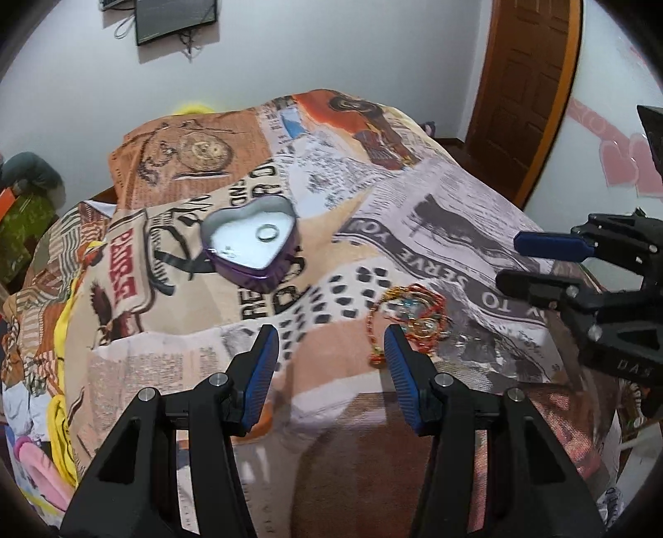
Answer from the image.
Estimate the camera's range to the point at [275, 162]. Round it.
about 35 cm

Is the point at [398, 349] at less than 4.9 cm from the camera? True or false?
false

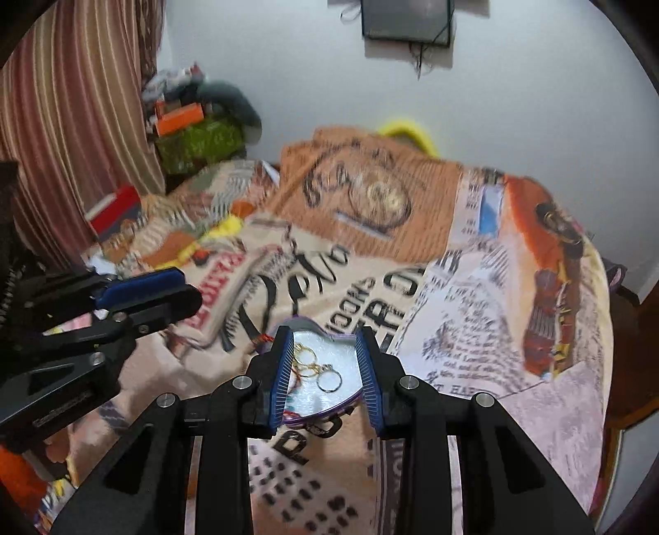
Estimate the camera's range to the point at [334, 103]. Round it.
about 113 cm

Is the point at [308, 447] at less than 8 cm from the camera? True or false?
false

